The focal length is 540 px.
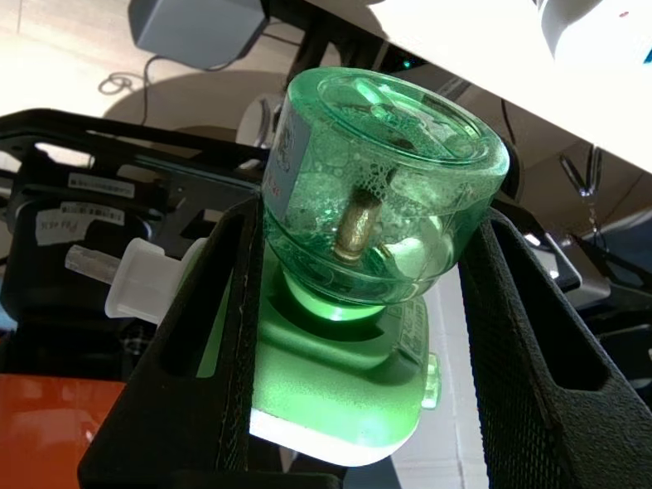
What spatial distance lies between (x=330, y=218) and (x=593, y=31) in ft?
0.278

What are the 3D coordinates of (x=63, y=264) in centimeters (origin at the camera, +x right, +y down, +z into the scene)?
(-16.9, 1.3, 34.2)

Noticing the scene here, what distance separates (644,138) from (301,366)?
0.600 feet

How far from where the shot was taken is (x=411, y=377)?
12.7cm

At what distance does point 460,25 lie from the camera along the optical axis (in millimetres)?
174

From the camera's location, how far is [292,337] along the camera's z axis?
0.122 meters

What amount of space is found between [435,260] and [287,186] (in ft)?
0.114

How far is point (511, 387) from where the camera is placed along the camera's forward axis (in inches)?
3.61

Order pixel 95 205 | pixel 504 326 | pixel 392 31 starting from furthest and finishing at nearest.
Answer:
pixel 95 205
pixel 392 31
pixel 504 326

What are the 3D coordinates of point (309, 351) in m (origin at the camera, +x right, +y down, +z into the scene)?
(-0.004, 0.024, 0.122)

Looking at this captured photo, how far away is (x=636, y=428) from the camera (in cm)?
7.8

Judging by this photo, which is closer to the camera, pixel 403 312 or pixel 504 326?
pixel 504 326

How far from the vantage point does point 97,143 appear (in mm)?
342

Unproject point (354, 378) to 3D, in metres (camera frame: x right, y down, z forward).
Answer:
(0.006, 0.030, 0.121)

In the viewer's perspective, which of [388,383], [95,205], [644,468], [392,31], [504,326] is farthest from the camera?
[95,205]

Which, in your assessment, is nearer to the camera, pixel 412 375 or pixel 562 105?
pixel 412 375

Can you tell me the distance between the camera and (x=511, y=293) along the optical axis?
0.326 ft

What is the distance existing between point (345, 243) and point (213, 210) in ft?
1.015

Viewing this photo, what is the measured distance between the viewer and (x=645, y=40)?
0.450 feet

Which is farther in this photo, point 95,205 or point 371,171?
point 95,205

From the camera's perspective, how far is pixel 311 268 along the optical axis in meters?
0.116

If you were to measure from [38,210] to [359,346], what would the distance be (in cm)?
30.5

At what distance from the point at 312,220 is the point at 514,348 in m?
0.046
